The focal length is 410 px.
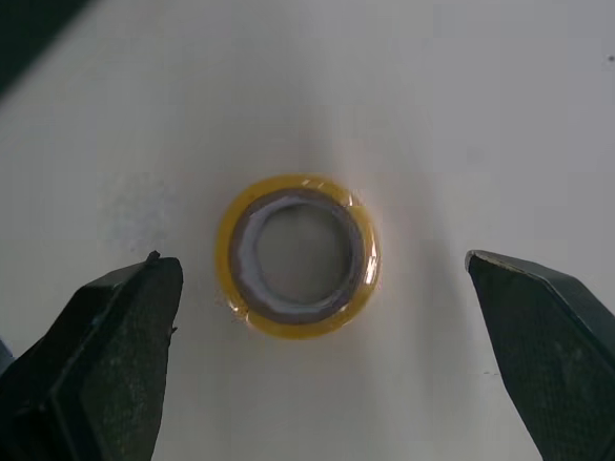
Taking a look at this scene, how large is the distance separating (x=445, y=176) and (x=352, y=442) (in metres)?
0.076

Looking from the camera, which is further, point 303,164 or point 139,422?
point 303,164

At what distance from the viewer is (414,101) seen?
116 mm

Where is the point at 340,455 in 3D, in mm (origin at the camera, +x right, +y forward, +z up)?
(9, 112, -61)

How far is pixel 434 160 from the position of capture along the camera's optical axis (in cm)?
11.4

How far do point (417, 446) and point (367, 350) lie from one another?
2.8cm

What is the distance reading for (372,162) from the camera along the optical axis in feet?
0.380

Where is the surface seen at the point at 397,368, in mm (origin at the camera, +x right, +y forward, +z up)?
(24, 111, -37)

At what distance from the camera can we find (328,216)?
0.118 meters

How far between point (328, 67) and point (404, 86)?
0.023m

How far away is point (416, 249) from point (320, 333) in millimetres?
35

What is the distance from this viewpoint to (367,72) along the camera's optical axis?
119 millimetres

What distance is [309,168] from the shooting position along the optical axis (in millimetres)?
118

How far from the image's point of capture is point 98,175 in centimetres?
13.0

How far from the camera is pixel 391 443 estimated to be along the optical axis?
11.1cm

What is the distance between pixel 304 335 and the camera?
11.3 centimetres

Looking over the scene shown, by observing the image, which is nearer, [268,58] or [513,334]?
[513,334]

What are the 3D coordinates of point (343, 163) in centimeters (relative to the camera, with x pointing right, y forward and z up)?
(1.0, 11.7, 1.9)

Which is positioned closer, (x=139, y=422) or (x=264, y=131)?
(x=139, y=422)

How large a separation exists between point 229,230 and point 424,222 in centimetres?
5.4

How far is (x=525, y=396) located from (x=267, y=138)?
8.9 cm
